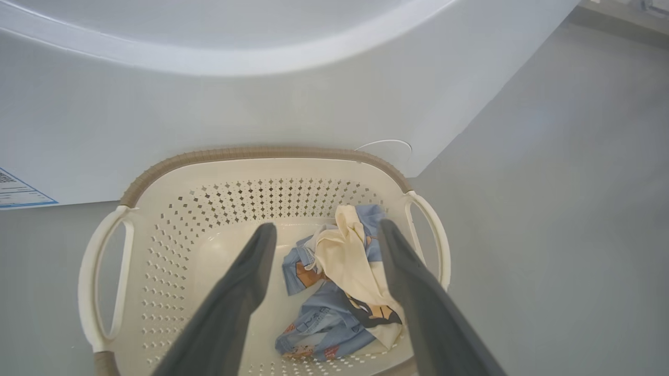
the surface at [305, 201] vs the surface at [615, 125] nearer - The surface at [305, 201].
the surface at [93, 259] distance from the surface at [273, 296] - 0.201 metres.
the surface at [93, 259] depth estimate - 0.176 metres.
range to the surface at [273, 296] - 0.329 metres.
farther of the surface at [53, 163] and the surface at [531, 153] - The surface at [531, 153].
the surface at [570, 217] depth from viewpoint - 0.517 metres.
